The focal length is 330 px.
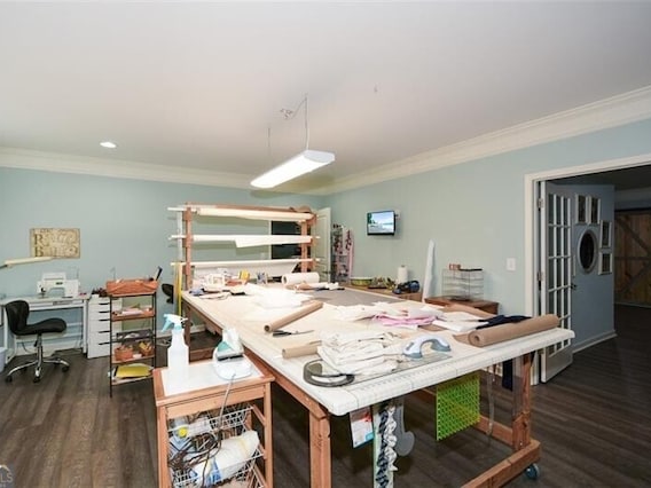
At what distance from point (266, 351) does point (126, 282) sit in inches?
84.7

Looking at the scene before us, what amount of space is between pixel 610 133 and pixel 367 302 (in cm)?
236

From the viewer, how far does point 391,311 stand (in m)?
2.16

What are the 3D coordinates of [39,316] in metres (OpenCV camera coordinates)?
(-3.55, 0.90, 3.96)

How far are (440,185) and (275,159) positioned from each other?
210 cm

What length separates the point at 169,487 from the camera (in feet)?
4.12

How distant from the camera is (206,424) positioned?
1461mm

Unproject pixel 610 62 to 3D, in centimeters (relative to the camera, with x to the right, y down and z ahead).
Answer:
(176, -113, 216)

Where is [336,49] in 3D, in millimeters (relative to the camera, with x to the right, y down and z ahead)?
(58, -1109, 1908)

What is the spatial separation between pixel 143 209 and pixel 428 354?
444cm

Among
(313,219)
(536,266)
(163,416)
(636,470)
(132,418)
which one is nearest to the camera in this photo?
(163,416)

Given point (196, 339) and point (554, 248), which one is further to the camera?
point (196, 339)

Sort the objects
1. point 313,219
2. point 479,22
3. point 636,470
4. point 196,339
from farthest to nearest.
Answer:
point 196,339
point 313,219
point 636,470
point 479,22

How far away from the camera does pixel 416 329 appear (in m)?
1.82

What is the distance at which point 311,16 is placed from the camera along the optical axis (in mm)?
1628

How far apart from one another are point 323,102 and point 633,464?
310cm

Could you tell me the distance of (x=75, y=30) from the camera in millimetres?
1667

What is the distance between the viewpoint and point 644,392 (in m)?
3.07

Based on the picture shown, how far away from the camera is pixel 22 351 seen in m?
3.87

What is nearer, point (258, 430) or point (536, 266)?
point (258, 430)

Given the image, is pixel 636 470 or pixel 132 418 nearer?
pixel 636 470

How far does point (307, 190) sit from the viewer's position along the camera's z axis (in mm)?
6124

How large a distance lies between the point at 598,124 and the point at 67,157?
219 inches
